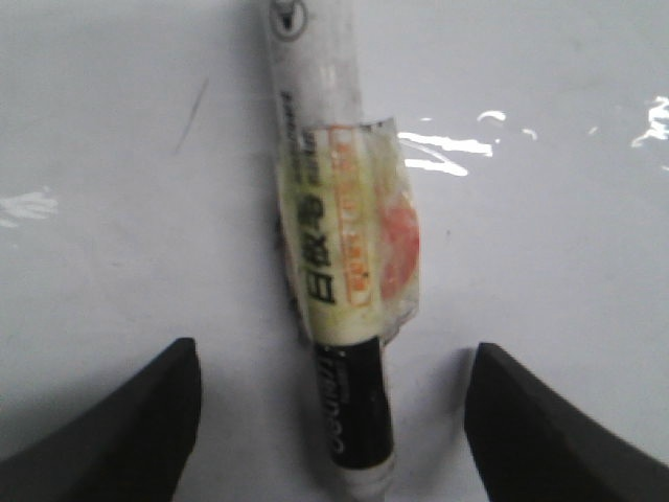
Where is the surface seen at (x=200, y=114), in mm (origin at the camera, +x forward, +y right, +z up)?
(110, -29, 25)

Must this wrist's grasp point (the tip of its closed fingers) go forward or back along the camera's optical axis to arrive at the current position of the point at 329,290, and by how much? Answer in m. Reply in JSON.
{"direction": "back", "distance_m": 0.023}

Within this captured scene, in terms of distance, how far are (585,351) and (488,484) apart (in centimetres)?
5.3

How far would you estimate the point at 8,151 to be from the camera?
0.352 feet

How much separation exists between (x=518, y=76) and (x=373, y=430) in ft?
0.270

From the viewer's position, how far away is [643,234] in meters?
0.129

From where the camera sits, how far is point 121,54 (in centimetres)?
10.6

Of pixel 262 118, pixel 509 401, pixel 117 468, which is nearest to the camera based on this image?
pixel 117 468

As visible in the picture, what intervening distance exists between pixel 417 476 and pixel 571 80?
0.104 metres

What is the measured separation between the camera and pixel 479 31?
0.113m

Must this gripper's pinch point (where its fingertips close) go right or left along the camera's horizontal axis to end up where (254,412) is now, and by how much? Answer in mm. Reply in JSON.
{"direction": "left", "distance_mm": 19}

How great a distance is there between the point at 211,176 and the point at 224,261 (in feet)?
0.064

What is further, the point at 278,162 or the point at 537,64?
the point at 537,64

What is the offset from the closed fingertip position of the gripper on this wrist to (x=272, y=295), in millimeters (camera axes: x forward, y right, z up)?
(4, -14, 18)

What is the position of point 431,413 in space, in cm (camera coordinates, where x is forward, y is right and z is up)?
(13.0, 2.4, -4.6)

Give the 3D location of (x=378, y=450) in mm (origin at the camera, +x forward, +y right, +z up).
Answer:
(104, 9, -44)

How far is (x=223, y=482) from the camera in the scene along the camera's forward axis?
128 millimetres

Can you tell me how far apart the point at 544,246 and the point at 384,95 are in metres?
0.054

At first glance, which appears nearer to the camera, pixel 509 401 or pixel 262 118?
pixel 509 401

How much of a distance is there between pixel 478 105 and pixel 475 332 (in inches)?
2.16

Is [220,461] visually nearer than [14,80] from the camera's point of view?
No

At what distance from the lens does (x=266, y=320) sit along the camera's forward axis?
0.398 feet

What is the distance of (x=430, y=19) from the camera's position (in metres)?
0.111

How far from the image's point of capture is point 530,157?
0.121m

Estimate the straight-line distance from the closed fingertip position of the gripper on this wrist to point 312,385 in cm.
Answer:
1.1

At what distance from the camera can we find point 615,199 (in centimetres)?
12.6

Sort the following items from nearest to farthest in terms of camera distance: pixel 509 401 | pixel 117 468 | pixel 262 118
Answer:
1. pixel 117 468
2. pixel 509 401
3. pixel 262 118
